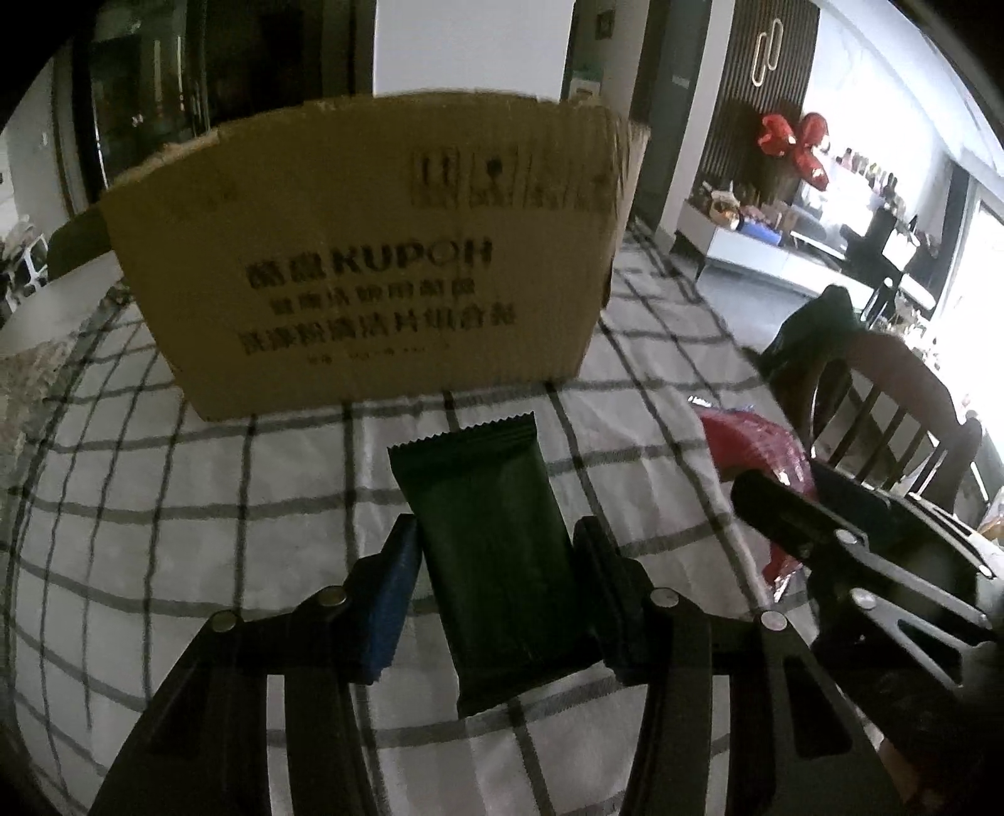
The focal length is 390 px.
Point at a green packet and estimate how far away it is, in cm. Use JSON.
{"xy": [496, 559], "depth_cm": 10.8}
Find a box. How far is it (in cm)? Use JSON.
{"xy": [377, 283], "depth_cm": 14.5}
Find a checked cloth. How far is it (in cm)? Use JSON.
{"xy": [189, 503], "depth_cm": 15.2}
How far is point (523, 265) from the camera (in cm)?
15.3
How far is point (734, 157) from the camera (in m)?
1.57
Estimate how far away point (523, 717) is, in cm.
11.6
